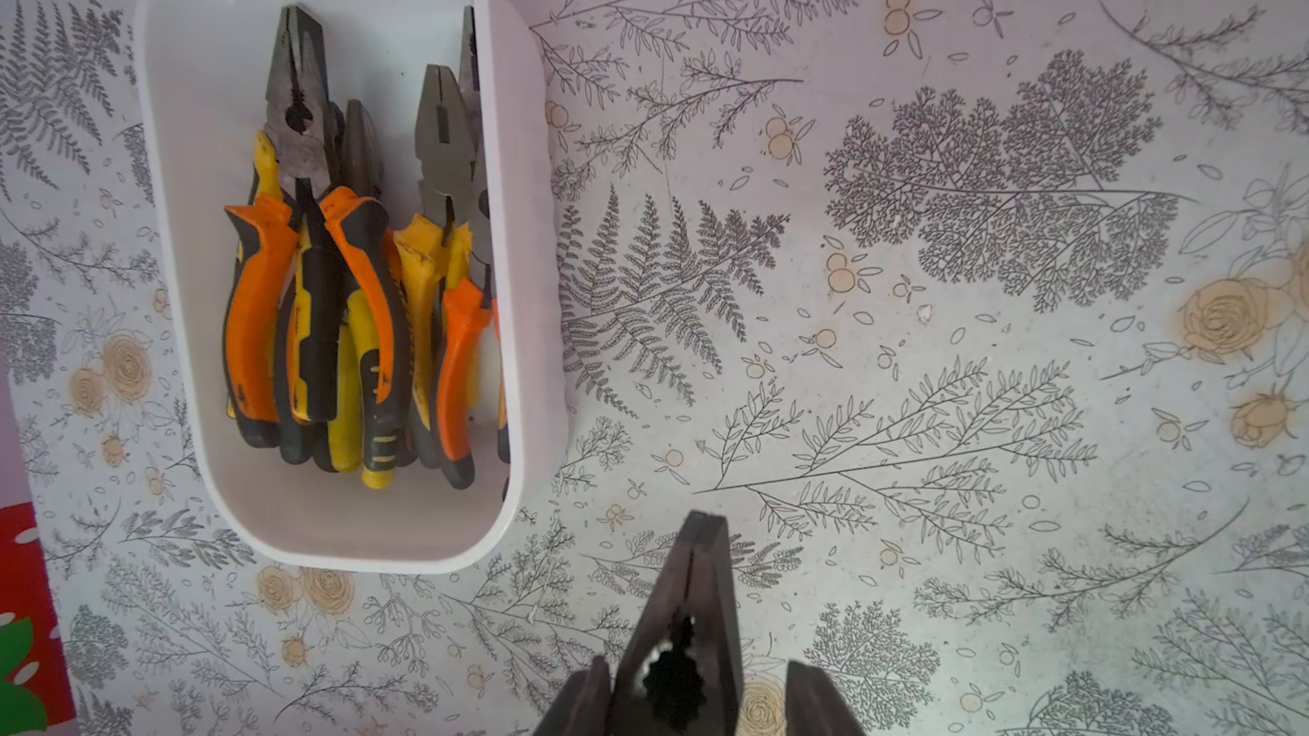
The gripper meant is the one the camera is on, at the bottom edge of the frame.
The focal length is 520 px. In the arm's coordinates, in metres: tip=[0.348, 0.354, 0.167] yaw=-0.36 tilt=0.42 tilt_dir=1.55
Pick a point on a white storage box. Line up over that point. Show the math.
White storage box: at (201, 203)
Spot straight below the gripper: (695, 705)
Gap right in the image: about -0.235 m
Gap up in the image: about 0.125 m
Image right, in the arm's axes = (cos(yaw), sin(yaw)) = (cos(-0.36), sin(-0.36)) = (0.936, -0.352)
Image up, in the arm's axes = (-sin(yaw), cos(yaw)) = (0.352, 0.936)
Move = gap right * image right + gap up * image up = -0.235 * (0.936, -0.352) + 0.125 * (0.352, 0.936) = (-0.176, 0.200) m
Target = tip + move = (0.348, 0.354) + (-0.176, 0.200) = (0.172, 0.554) m
Distance to move = sqrt((-0.176)^2 + 0.200^2) = 0.266 m
Lined up before the move (within 0.02 m)? 0.266 >= 0.02, so no
